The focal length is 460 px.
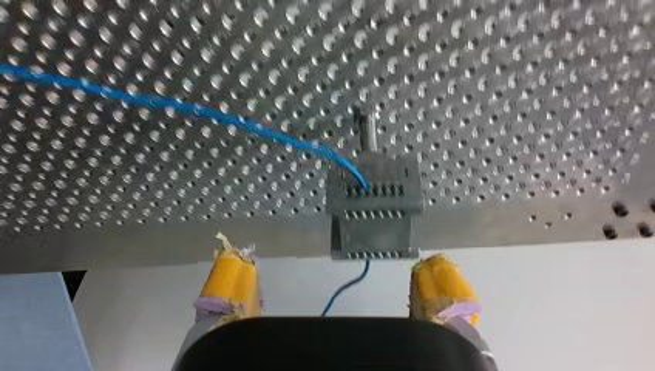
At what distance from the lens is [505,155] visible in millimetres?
360

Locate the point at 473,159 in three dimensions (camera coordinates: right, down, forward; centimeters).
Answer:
(11.2, -3.0, 36.3)

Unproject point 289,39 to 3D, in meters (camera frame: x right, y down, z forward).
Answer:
(-0.025, -0.101, 0.296)

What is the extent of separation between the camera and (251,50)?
0.302 m

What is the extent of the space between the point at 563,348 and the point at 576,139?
600 mm

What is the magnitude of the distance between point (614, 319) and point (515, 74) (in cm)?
73.8

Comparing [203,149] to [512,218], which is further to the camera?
[512,218]

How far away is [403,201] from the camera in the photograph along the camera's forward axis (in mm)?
212

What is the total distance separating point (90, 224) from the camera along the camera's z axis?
16.88 inches

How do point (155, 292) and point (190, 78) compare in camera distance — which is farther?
point (155, 292)

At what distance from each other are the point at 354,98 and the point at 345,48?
0.038 m

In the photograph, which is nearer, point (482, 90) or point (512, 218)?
point (482, 90)

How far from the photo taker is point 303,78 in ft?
1.043

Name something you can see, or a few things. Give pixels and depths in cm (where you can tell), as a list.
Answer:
- grey clip block (376, 204): 21.3 cm
- cable (192, 112)

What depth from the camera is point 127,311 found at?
846mm

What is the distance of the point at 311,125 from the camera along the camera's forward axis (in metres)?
0.345

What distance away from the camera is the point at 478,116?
13.17 inches

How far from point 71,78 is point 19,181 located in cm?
12.9
